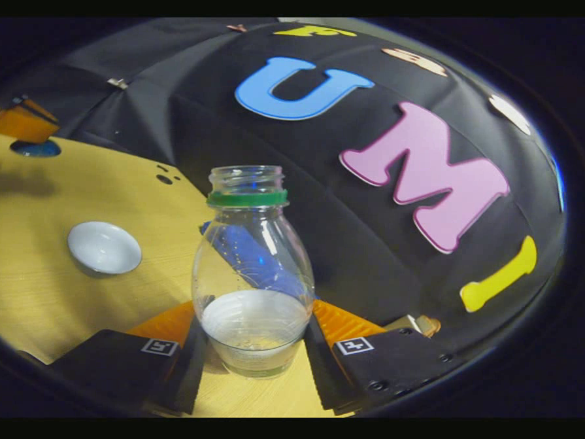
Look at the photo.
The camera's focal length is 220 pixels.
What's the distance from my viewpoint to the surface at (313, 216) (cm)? 48.2 cm
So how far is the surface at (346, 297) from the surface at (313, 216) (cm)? 25.6 cm
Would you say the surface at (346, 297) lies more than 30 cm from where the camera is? yes
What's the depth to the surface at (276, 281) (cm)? 8.1 cm
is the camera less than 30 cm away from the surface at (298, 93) no
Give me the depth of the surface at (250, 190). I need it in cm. 7.7 cm
